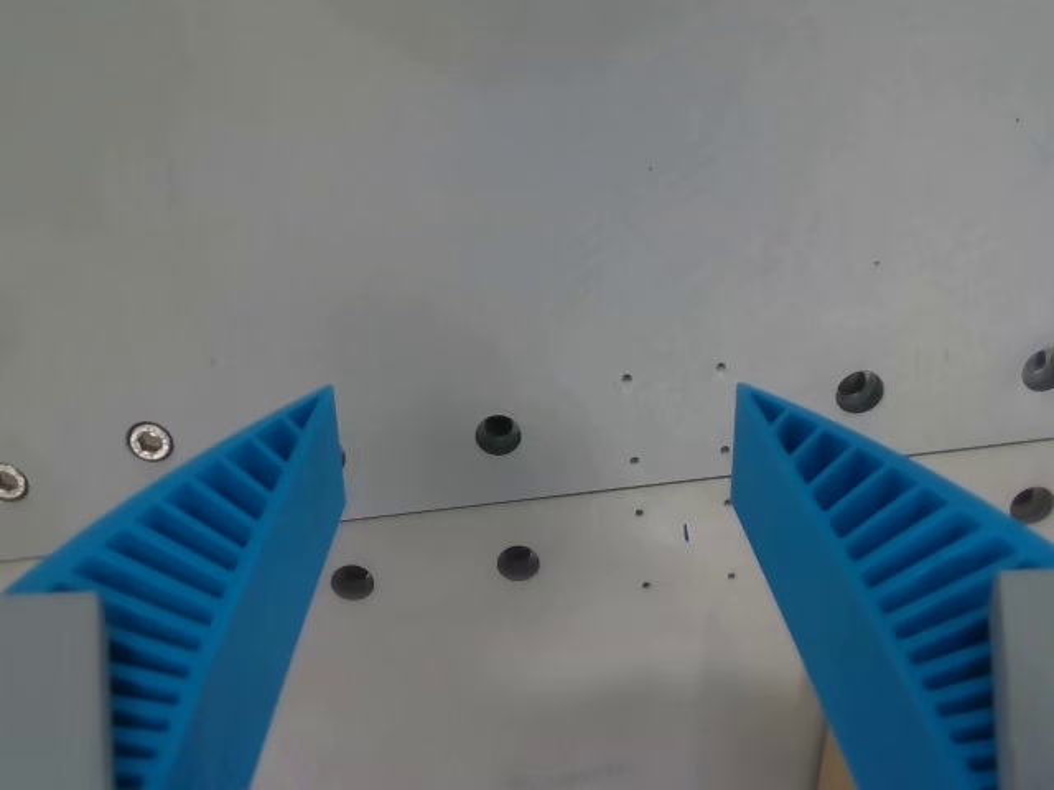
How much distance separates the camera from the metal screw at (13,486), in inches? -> 15.6 inches.
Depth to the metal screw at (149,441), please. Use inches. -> 15.4 inches.
